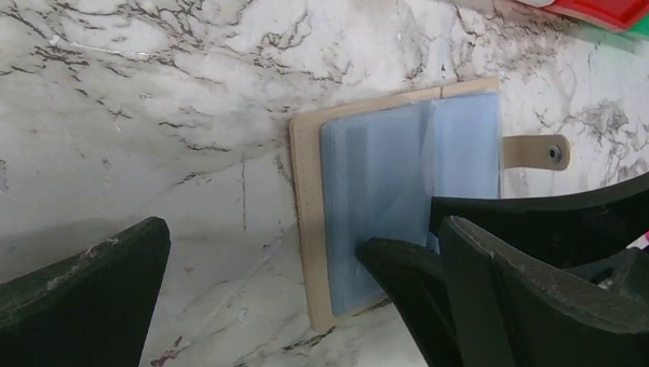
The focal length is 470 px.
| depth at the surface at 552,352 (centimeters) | 7.9 |
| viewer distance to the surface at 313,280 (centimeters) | 22.1 |
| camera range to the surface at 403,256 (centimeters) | 20.1 |
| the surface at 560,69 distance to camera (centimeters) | 34.9 |
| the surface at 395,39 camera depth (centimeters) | 23.6 |
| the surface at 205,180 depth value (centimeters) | 18.1 |
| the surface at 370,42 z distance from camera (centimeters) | 22.6 |
